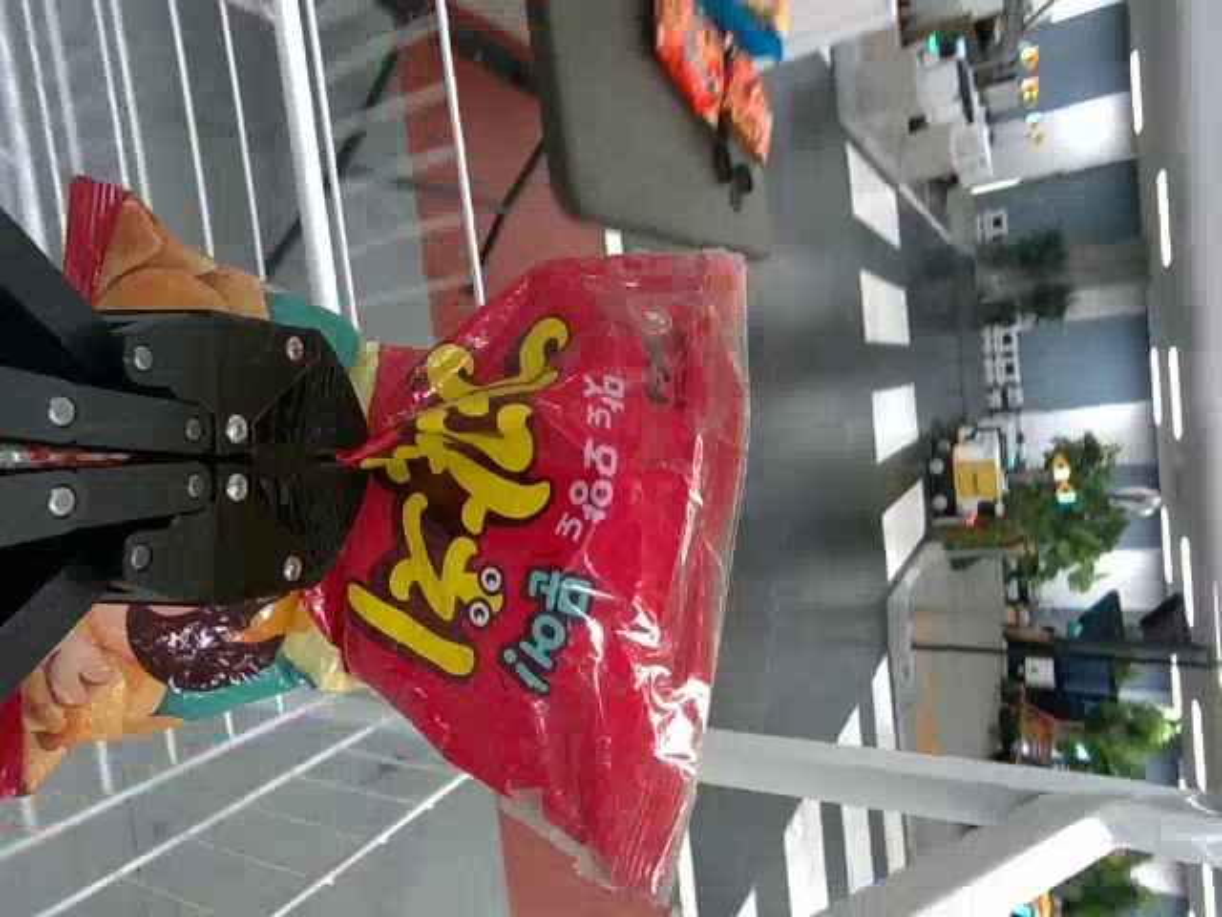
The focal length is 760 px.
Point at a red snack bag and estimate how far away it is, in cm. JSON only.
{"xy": [524, 591], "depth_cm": 16.5}
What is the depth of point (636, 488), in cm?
16.6
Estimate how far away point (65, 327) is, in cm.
10.9
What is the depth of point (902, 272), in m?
6.612
